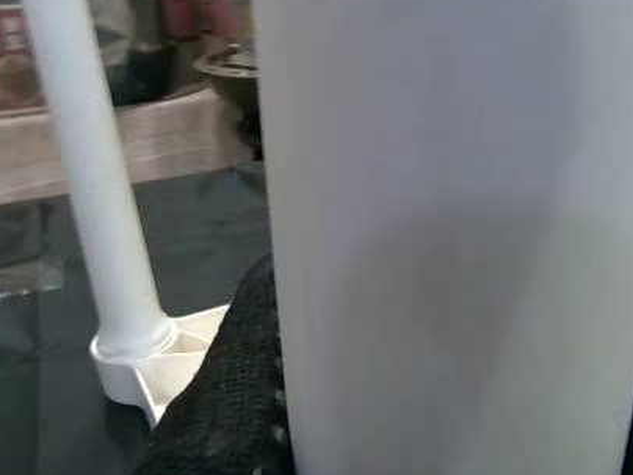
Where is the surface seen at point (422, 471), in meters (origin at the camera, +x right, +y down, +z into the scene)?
(0.009, 0.020, 0.054)

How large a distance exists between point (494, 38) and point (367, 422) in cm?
3.5

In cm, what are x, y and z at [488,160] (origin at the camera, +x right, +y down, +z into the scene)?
(1.6, -0.7, 5.6)

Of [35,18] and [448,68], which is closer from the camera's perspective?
[448,68]

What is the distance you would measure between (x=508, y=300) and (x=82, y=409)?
447 mm

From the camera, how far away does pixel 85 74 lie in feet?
1.221

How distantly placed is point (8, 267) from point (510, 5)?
26.71 inches

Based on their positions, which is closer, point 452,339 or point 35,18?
point 452,339

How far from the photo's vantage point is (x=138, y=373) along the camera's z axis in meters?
0.422

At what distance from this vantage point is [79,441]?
42.4 cm

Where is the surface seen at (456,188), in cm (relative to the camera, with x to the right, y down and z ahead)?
(1.3, -0.4, 5.7)

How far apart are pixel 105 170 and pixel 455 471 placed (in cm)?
37.5

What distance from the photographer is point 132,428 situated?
429mm

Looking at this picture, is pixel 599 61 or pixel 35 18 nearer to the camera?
pixel 599 61

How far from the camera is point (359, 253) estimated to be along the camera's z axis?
0.190 ft

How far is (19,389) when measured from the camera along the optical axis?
0.475 metres

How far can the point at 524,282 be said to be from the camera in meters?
0.056

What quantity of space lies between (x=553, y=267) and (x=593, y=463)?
1.8 centimetres

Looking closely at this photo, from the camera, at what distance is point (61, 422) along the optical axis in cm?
44.1

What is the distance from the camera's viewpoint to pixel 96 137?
38.6 cm

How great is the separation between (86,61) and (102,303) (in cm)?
15.6
